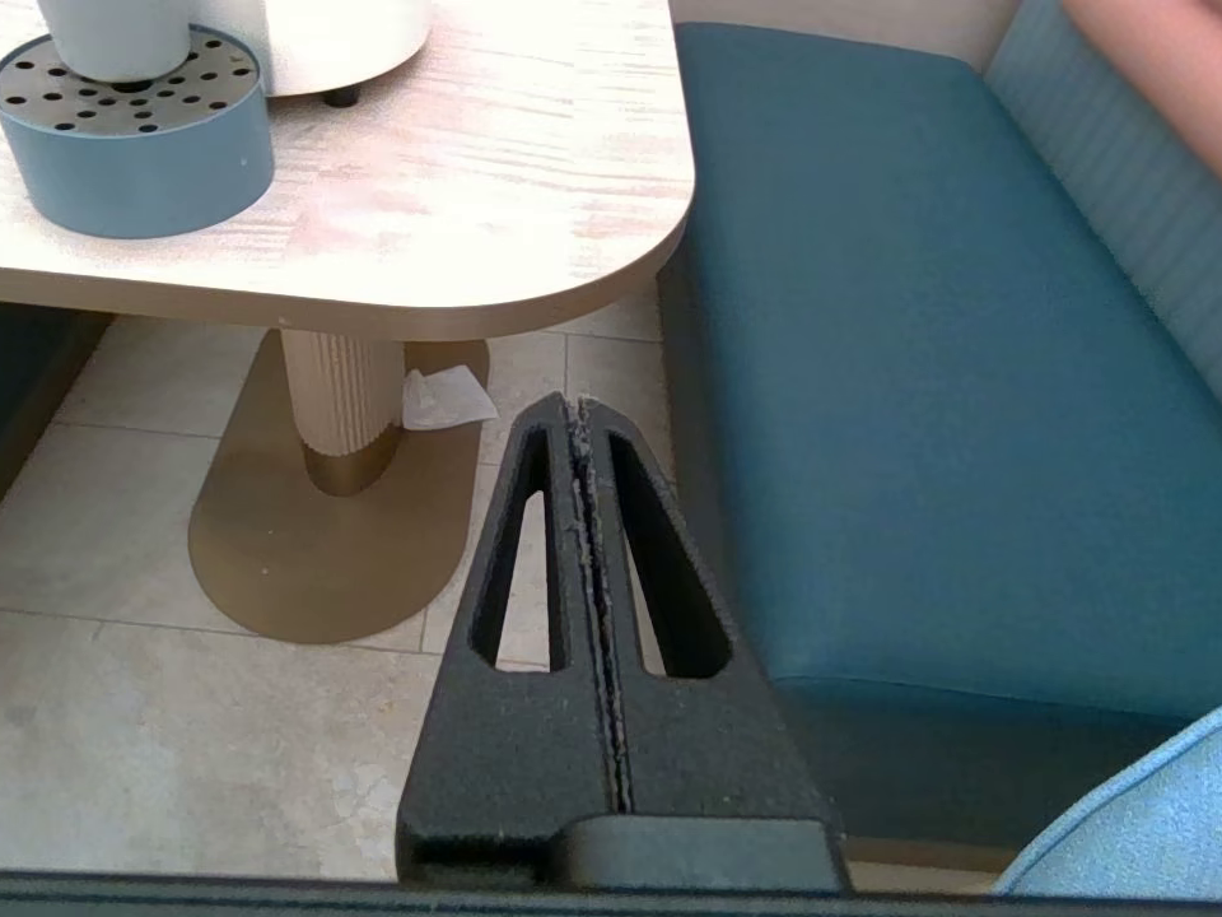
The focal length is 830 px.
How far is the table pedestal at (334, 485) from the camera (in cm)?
119.6
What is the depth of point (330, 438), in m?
1.091
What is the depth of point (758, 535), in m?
0.678
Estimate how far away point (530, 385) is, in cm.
137.6
